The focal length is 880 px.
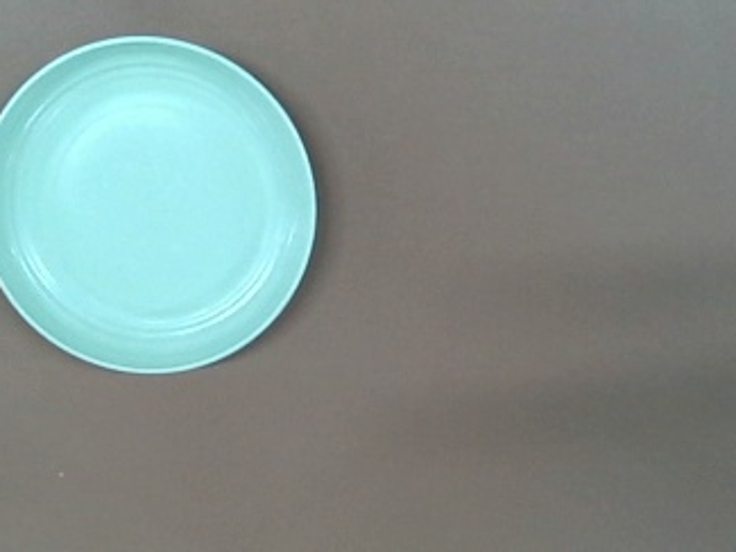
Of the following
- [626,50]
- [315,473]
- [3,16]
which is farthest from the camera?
[315,473]

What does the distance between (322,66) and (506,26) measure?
11.0 centimetres

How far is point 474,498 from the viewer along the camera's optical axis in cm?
58.5

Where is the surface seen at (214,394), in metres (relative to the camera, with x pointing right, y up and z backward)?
(-0.099, -0.076, -0.556)

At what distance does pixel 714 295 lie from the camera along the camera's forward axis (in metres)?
0.571

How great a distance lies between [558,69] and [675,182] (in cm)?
10.2

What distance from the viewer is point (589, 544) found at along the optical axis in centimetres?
59.9

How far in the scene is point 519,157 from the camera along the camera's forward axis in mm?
543

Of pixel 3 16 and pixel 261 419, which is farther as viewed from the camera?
pixel 261 419

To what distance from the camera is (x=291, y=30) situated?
51.6 cm

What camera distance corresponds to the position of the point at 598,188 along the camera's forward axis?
0.551 meters

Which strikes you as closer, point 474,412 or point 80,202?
point 80,202

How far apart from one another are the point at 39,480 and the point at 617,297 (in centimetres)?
39.2

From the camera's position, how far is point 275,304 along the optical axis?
52.7 cm

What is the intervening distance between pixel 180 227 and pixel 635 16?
296mm

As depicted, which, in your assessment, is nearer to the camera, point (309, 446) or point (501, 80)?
point (501, 80)

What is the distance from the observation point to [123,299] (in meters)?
0.532

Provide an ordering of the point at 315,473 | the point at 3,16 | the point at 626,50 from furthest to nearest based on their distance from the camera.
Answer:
the point at 315,473 → the point at 626,50 → the point at 3,16

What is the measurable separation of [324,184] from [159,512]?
0.798 feet

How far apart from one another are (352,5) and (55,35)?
6.88 inches

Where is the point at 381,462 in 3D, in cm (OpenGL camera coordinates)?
(0.8, -12.3, -57.5)

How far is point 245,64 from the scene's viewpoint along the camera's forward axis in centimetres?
51.7

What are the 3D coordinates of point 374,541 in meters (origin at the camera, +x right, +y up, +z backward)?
(0.004, -0.179, -0.586)
